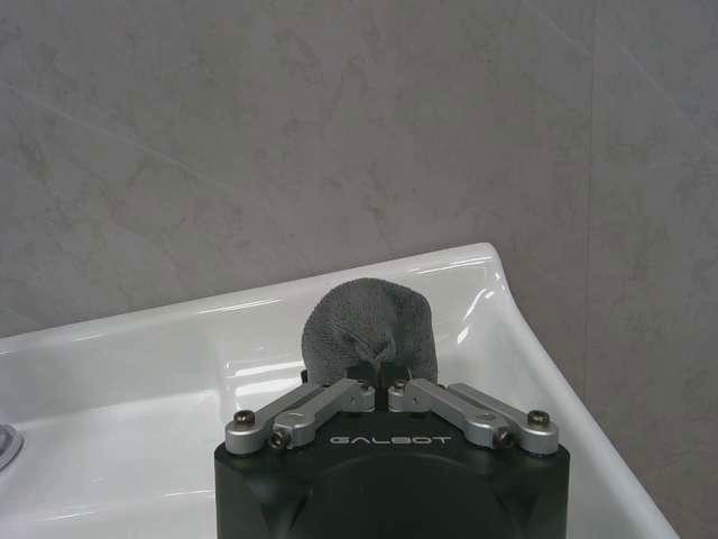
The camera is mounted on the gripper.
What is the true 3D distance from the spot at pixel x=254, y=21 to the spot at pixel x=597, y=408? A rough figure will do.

They're about 18 in apart.

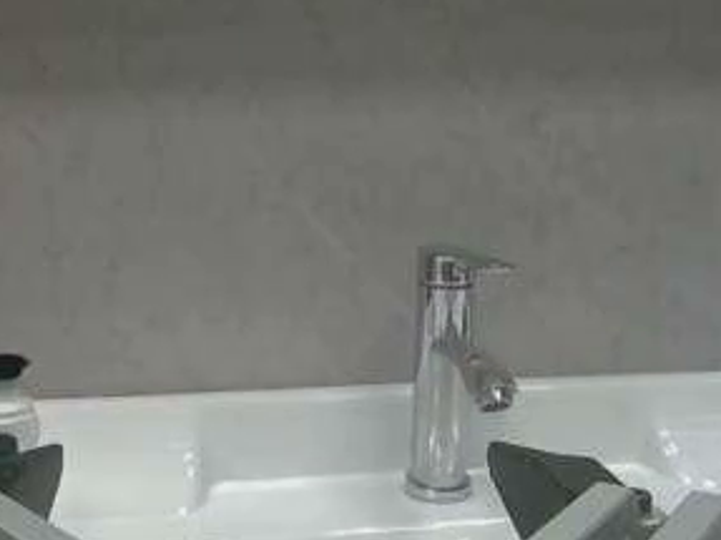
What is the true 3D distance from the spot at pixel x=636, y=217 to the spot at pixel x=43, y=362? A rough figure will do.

They're about 19 in apart.

